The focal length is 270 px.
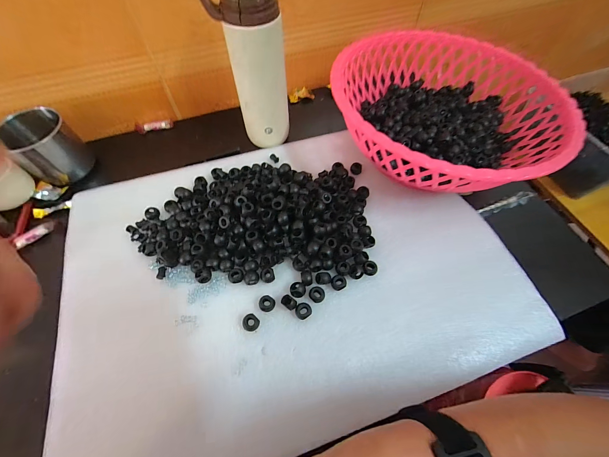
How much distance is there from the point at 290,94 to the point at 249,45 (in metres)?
0.201

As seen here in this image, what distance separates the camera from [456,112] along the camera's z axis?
413mm

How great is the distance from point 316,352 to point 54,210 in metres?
0.409

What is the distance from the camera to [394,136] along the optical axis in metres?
0.366

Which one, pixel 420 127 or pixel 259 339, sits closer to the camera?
pixel 259 339

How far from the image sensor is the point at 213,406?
255mm

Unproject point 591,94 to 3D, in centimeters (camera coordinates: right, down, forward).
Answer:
(81.8, -38.1, 77.4)

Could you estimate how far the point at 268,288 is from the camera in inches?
12.42

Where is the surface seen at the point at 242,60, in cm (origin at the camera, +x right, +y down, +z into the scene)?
(-7.4, -20.2, 32.7)

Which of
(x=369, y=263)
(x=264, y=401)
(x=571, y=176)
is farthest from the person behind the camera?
(x=571, y=176)

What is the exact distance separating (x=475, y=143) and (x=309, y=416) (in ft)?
1.271

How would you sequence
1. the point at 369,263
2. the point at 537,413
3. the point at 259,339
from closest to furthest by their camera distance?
the point at 537,413 < the point at 259,339 < the point at 369,263

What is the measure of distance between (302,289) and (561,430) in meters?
0.224

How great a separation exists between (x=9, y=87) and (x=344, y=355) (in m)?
0.546

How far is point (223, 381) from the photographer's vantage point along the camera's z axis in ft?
0.876

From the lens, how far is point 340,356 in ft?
0.927

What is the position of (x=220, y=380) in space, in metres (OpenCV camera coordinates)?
(-0.083, 0.149, 0.267)

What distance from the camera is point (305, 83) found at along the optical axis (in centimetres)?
50.9

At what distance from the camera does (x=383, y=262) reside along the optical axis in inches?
13.20

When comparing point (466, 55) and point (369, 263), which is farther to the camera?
point (466, 55)

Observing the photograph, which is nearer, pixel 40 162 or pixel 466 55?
pixel 40 162

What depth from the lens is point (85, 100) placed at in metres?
0.412

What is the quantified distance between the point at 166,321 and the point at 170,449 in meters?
0.113
